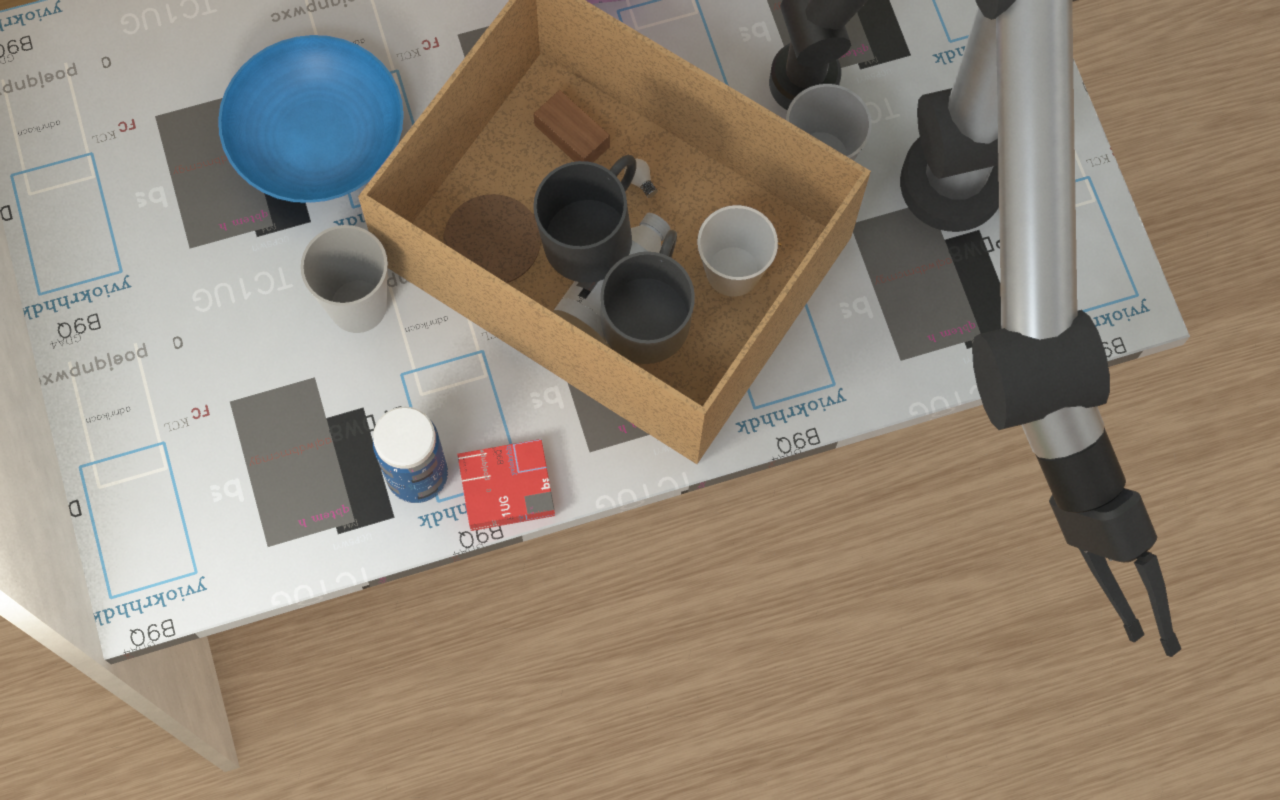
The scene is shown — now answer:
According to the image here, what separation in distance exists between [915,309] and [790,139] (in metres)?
0.239

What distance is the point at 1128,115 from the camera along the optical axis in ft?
9.754

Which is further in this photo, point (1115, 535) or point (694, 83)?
point (694, 83)

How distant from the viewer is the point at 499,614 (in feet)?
8.951

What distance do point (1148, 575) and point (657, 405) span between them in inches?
19.38

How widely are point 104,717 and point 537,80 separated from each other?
43.81 inches

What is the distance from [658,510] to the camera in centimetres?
277.6

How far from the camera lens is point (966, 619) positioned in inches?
107.67

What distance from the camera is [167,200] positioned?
2112mm

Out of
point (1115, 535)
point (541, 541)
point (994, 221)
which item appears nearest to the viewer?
point (1115, 535)

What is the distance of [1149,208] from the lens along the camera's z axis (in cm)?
292.7

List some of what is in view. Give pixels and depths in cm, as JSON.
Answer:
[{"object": "jar", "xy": [410, 454], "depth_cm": 188.7}, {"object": "bulb", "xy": [643, 178], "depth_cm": 210.0}]

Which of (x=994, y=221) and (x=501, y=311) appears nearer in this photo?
(x=501, y=311)

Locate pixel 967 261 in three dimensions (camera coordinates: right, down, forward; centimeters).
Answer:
(34.6, -14.6, 210.3)

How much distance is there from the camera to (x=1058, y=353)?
1673mm

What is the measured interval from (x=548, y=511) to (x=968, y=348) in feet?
1.545

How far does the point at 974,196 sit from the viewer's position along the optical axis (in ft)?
6.849

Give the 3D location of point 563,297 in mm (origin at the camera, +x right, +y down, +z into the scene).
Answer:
(-78, -104, 2029)
